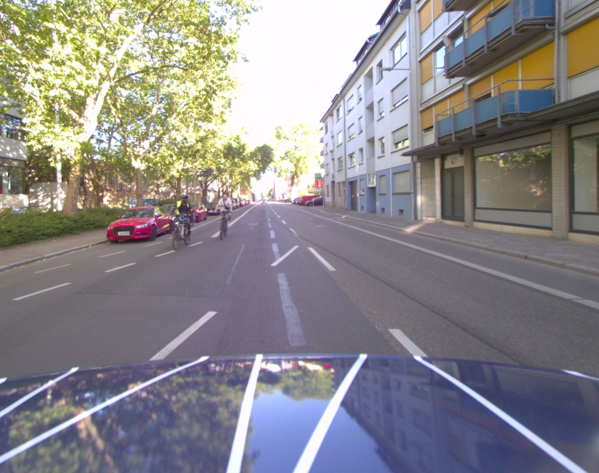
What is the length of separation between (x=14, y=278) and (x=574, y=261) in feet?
43.5

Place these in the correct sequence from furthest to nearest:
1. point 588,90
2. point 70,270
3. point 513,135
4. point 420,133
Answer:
point 420,133, point 513,135, point 588,90, point 70,270

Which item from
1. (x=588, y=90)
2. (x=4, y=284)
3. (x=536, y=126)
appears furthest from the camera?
(x=536, y=126)

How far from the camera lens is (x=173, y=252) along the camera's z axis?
9328 millimetres

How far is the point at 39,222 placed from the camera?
11.7 meters

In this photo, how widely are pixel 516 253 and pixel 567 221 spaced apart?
2148mm

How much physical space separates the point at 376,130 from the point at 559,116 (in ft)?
51.5

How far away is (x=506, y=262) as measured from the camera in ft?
28.4

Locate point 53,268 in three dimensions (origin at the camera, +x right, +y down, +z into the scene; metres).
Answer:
(-6.83, 0.89, 7.83)

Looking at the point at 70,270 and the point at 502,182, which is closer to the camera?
the point at 70,270

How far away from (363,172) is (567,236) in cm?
1828

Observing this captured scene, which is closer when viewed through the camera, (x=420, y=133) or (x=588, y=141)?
(x=588, y=141)

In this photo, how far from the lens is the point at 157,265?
314 inches

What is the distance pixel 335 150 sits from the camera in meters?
37.1

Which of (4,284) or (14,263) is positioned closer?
(4,284)

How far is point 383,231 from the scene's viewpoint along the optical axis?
1568cm

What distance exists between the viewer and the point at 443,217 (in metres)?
16.0

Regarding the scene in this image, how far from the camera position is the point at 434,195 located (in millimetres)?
17850

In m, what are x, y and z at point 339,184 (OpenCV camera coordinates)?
(4.45, -6.36, 36.72)

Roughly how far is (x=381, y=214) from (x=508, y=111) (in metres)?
14.4

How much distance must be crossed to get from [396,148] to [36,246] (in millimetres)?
20378

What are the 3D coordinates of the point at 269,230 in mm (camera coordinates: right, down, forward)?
(-1621, -370, 15799)

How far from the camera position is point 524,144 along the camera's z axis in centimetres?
1111
